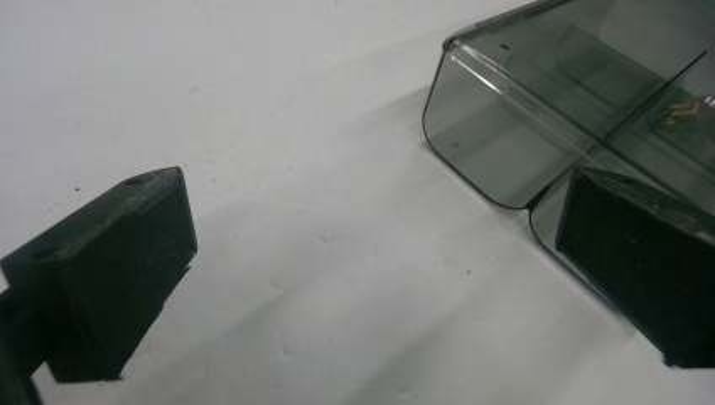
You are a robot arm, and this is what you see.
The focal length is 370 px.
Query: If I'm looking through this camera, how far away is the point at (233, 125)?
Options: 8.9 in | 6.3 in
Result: 6.3 in
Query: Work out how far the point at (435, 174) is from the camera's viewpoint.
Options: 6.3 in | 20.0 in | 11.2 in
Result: 6.3 in
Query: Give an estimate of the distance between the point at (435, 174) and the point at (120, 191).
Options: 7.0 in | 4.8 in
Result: 4.8 in
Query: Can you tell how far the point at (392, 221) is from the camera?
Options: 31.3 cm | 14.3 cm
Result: 14.3 cm
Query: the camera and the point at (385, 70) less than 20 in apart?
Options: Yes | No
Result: Yes
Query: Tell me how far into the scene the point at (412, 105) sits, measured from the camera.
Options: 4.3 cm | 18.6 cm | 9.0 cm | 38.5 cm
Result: 18.6 cm
